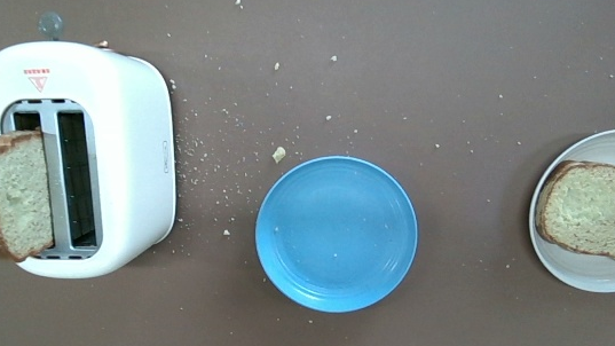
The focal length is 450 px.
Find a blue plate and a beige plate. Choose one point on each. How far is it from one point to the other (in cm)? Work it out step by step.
Blue plate: at (337, 233), depth ~ 56.4 cm
Beige plate: at (592, 277), depth ~ 55.6 cm
Difference in the image plane ~ 32.7 cm
Depth difference = 56.4 - 55.6 = 0.8 cm
Total distance = sqrt(difference in the image plane**2 + depth difference**2) = sqrt(32.7**2 + 0.8**2) = 32.7 cm
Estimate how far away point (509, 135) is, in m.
0.535
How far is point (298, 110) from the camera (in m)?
0.541
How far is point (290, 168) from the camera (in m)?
0.556
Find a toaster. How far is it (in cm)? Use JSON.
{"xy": [101, 162], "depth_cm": 40.2}
